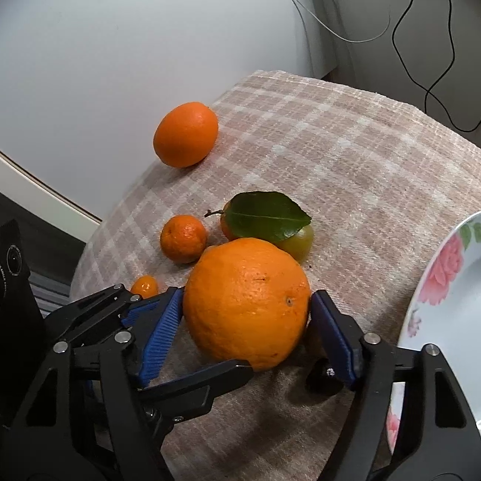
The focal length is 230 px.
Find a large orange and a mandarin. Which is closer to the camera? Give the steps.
Large orange: pixel (246, 300), depth ≈ 9.3 cm
Mandarin: pixel (184, 239), depth ≈ 16.9 cm
Compare the depths: 9.3 < 16.9
Answer: large orange
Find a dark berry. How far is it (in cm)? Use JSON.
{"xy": [319, 379], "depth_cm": 10.3}
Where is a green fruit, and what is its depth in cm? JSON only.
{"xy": [300, 241], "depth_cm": 13.7}
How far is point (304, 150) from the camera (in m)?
0.191
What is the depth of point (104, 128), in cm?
23.4
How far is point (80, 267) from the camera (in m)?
0.263
